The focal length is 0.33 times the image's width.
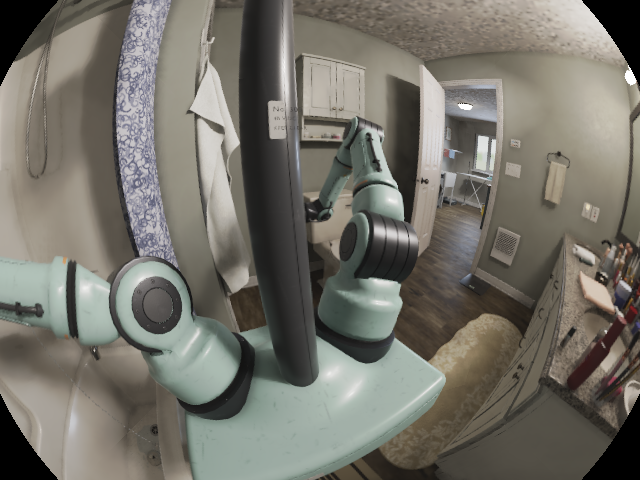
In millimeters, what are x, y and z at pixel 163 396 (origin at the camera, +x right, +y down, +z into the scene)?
(-546, 546, 459)

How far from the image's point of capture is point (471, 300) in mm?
1573

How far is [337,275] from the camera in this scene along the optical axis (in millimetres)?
352

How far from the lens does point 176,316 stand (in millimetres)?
185

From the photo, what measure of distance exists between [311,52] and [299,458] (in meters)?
2.13

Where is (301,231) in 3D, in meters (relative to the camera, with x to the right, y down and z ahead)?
(-0.016, -0.007, 0.180)

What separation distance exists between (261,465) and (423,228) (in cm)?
241.0

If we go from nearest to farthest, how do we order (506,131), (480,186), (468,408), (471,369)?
(468,408) < (471,369) < (506,131) < (480,186)

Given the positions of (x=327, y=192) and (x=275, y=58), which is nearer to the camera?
(x=275, y=58)

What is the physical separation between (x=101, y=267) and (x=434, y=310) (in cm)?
207.5

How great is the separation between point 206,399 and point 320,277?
1837 millimetres

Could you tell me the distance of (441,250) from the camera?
8.223 ft

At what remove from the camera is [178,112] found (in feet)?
1.62

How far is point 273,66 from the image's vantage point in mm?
129

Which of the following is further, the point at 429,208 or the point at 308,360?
the point at 429,208

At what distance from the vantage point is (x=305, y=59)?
1.17m

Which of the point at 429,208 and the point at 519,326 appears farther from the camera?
the point at 429,208

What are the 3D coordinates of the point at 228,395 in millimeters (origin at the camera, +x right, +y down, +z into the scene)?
(-114, 194, 200)

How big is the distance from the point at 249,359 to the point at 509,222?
2.31 metres

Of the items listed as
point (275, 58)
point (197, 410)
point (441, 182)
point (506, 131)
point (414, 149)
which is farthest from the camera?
point (441, 182)

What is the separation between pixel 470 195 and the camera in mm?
5024

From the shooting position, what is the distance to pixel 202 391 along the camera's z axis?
181mm

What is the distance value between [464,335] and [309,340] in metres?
1.60
